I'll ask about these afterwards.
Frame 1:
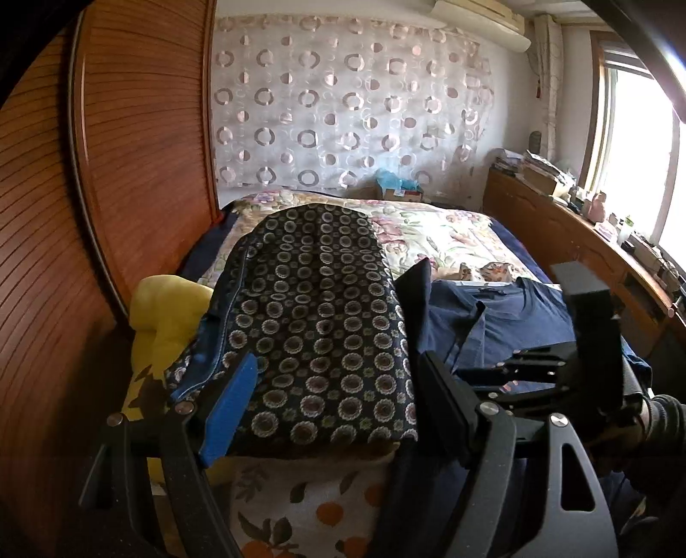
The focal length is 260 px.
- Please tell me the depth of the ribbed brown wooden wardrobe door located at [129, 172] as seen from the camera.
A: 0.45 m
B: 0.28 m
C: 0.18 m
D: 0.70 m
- A
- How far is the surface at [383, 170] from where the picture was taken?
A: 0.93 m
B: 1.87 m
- B
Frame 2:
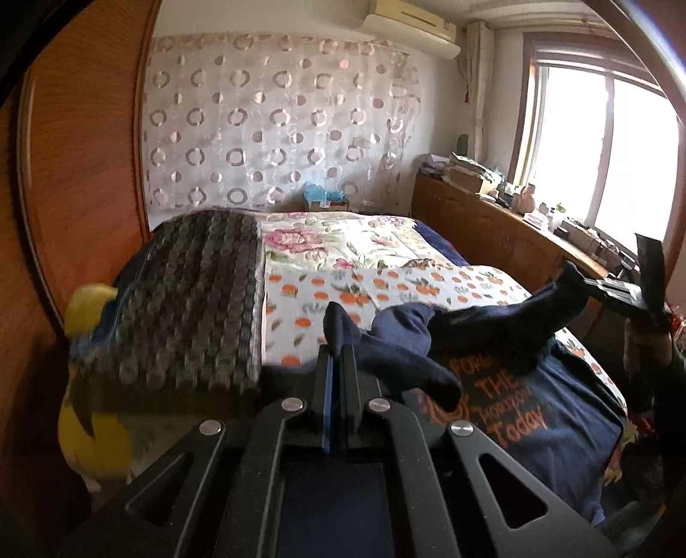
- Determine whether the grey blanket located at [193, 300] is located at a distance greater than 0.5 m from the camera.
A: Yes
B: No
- B
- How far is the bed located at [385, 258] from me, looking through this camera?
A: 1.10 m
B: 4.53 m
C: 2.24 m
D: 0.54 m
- A
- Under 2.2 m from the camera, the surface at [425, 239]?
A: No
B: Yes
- B
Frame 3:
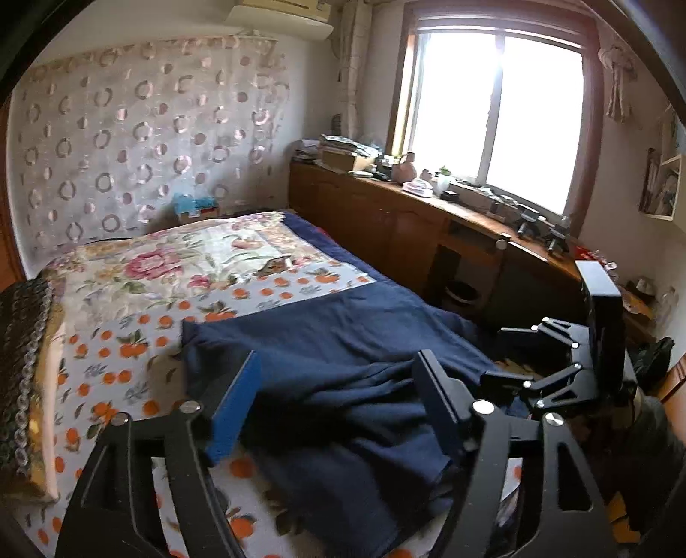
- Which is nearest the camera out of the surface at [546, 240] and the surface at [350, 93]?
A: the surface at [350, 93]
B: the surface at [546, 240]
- B
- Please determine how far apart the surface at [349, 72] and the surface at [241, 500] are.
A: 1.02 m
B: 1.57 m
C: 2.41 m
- C
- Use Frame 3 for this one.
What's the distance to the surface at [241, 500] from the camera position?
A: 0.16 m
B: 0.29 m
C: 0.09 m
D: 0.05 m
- A
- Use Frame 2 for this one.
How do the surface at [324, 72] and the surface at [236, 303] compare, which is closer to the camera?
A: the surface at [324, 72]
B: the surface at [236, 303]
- B
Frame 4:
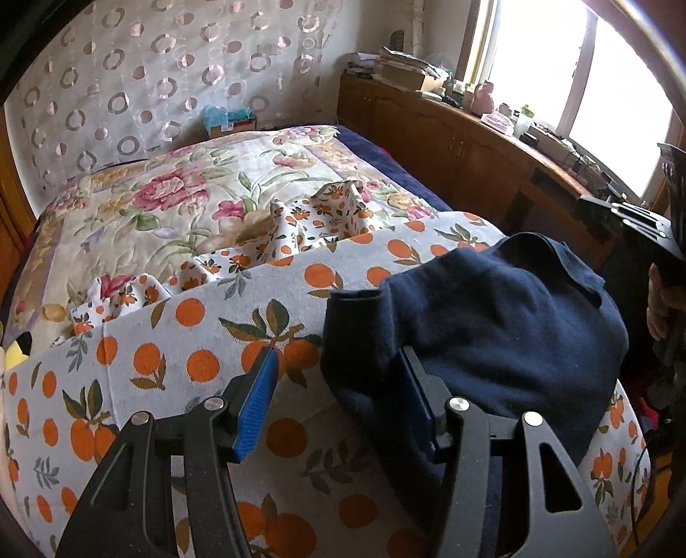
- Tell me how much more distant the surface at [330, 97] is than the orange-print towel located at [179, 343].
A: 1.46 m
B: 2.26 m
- A
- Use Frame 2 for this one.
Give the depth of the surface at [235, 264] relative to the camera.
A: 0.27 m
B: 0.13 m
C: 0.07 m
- A
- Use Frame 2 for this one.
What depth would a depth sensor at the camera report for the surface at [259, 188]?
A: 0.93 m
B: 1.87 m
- B
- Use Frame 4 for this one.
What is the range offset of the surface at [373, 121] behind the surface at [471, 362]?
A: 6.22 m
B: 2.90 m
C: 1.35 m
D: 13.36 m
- C
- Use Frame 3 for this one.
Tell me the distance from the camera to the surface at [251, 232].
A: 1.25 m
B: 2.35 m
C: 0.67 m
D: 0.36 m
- A
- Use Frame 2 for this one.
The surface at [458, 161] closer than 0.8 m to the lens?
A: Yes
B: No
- B
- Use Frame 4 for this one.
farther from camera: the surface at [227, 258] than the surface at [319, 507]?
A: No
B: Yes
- B
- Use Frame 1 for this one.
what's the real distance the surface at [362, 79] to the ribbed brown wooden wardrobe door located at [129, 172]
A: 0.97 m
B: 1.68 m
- B
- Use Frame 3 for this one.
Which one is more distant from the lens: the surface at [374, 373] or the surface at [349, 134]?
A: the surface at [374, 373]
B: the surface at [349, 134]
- B
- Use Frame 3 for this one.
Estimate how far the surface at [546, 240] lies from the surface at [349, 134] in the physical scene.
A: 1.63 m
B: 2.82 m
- A
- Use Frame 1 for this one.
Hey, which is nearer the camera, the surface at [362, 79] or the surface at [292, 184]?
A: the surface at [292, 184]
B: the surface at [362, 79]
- B
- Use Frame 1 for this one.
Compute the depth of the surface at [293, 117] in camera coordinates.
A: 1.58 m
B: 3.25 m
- A
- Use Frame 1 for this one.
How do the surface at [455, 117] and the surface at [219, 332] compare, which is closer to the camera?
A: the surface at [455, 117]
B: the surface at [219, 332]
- B
